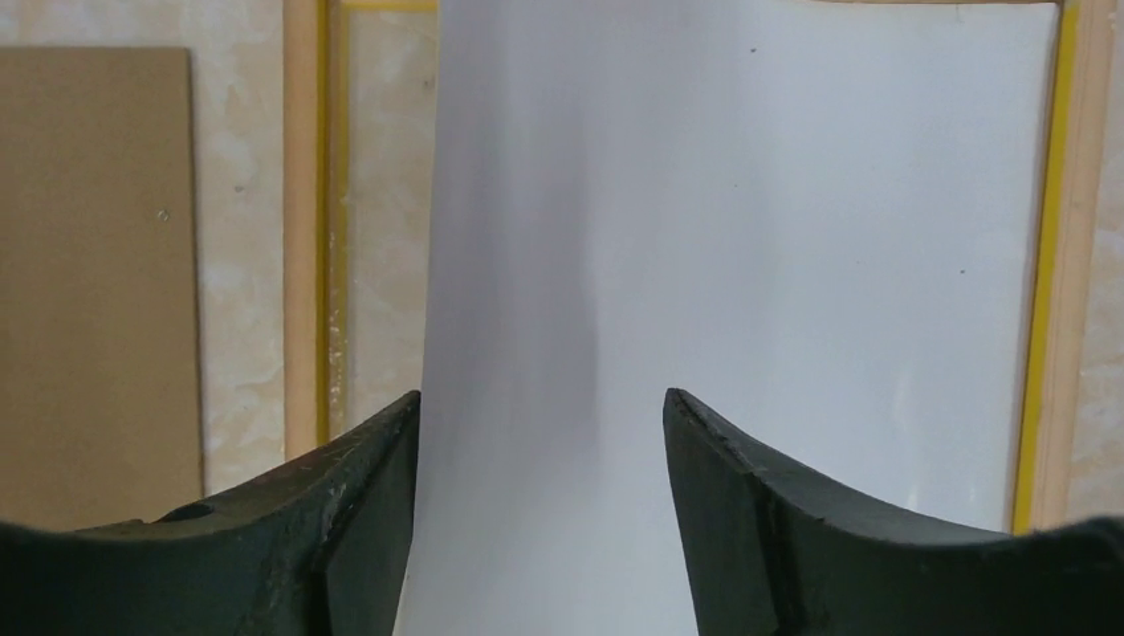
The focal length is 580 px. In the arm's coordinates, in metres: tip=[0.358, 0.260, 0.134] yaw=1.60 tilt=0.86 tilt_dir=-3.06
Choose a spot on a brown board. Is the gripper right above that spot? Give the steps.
Brown board: pixel (100, 345)
Spot straight below the gripper: (566, 364)
Error right in the image ≈ -0.221 m
Error up in the image ≈ 0.007 m
Image right, in the arm's axes = (cos(yaw), sin(yaw)) = (cos(1.60), sin(1.60)) = (-0.029, 1.000)
Image up, in the arm's axes = (-sin(yaw), cos(yaw)) = (-1.000, -0.029)
Move = error right × image right + error up × image up = -0.221 × (-0.029, 1.000) + 0.007 × (-1.000, -0.029) = (-0.001, -0.221) m
Goal = tip + move = (0.358, 0.260) + (-0.001, -0.221) = (0.357, 0.039) m
Distance to move = √((-0.001)² + (-0.221)²) = 0.221 m
Lined up (within 0.02 m)? 0.221 ≥ 0.02, so no
